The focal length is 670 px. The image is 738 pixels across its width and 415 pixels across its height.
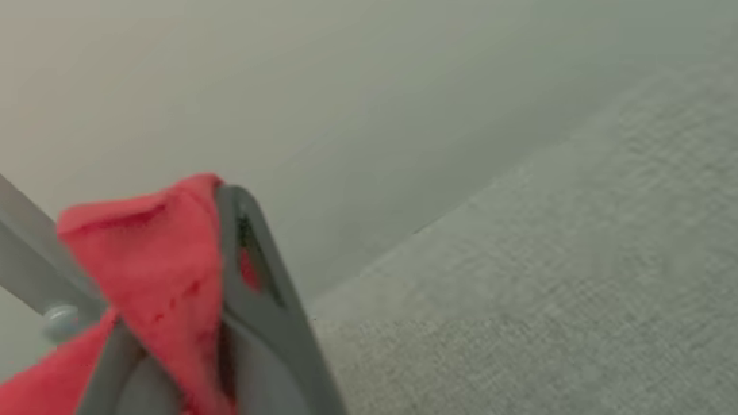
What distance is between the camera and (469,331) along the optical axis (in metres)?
0.24

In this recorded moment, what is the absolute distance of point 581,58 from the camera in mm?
561

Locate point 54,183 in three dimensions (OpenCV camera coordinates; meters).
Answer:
(-0.222, -0.016, 0.442)

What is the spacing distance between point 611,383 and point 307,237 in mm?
372

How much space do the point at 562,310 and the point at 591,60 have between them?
1.250ft

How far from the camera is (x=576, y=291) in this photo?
0.23 metres

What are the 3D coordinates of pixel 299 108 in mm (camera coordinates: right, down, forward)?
(-50, -72, 487)

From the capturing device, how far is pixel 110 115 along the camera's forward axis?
429mm

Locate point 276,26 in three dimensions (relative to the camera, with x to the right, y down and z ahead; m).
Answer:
(-0.060, -0.122, 0.442)

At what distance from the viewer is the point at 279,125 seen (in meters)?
0.49

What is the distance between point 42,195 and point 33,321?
13.1 cm

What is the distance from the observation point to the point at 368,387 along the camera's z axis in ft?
0.79

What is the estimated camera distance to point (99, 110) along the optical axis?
0.42m

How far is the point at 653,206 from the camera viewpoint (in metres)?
0.25

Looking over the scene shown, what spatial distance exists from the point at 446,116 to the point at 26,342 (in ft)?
1.28

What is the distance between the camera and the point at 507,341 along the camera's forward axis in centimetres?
23.1

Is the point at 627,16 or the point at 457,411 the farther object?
the point at 627,16

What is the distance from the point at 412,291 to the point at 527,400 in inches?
2.43

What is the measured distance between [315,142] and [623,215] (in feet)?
0.96

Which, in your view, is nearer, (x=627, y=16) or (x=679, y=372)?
(x=679, y=372)
